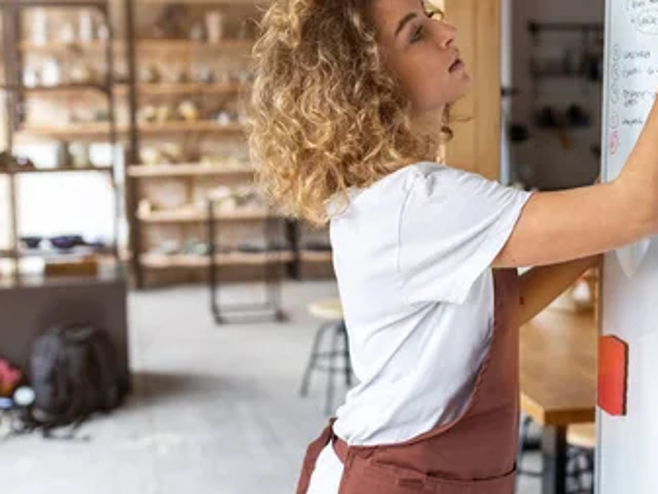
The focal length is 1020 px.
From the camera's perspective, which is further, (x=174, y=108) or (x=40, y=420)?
(x=174, y=108)

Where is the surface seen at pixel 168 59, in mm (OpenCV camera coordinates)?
(-1199, -1407, 7667)

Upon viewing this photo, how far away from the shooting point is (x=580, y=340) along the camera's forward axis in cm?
262

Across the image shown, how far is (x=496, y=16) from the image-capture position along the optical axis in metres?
1.95

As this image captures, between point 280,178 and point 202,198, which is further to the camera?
point 202,198

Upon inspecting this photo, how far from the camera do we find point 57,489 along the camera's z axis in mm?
3855

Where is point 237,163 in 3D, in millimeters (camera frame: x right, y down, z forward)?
(-679, -625, 7597)

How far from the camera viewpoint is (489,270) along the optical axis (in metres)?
1.30

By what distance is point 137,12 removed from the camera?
752cm

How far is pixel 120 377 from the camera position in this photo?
4.87 m

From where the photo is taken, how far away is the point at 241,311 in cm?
677

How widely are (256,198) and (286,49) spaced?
20.6ft

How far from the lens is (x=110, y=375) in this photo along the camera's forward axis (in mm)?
4689

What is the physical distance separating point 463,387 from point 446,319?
0.11 meters

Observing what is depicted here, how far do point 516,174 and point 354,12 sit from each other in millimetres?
4646

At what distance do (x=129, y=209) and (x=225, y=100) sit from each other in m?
1.09

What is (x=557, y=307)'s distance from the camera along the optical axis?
302 centimetres

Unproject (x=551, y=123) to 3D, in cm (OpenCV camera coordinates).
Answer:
(130, -72, 588)

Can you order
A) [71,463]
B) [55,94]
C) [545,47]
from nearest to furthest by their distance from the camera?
[71,463] < [545,47] < [55,94]

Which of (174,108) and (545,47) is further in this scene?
(174,108)

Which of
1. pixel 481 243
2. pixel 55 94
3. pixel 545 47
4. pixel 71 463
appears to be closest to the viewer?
pixel 481 243

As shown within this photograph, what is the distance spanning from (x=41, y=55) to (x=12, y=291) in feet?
10.3

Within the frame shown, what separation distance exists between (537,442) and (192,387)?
1816 mm
